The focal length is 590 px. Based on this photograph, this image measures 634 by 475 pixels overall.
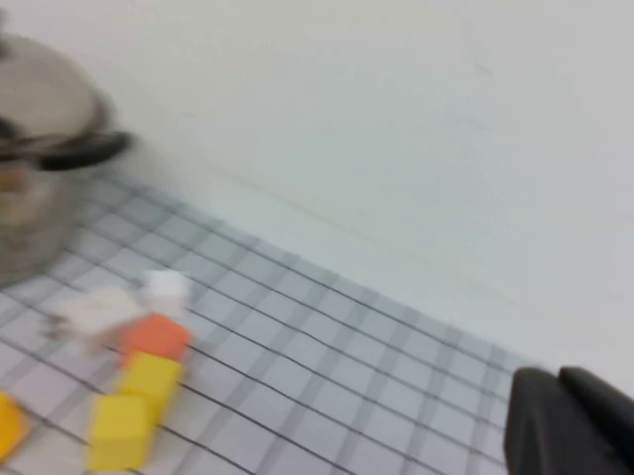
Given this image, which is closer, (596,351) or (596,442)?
(596,442)

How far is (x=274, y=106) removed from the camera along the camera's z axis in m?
0.563

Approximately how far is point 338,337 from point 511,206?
0.641 ft

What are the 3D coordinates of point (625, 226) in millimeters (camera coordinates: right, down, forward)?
(264, -15, 501)

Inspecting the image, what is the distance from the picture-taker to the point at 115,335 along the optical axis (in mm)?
462

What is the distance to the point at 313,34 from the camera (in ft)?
1.691

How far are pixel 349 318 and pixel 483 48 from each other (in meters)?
0.268

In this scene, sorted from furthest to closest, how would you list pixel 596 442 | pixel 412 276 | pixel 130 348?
pixel 412 276
pixel 130 348
pixel 596 442

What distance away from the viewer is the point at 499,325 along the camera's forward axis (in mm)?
600

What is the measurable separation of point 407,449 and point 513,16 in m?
0.342

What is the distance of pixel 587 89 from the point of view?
456 mm

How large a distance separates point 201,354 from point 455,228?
0.852ft

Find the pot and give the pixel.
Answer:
(30, 207)

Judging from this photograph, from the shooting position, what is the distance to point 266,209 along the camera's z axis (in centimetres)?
62.7

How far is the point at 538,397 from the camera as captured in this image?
9.9cm

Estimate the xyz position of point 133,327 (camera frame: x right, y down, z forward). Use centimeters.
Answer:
(-13.8, 6.5, 47.2)

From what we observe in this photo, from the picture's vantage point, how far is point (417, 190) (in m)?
0.555

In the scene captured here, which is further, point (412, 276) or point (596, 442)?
point (412, 276)
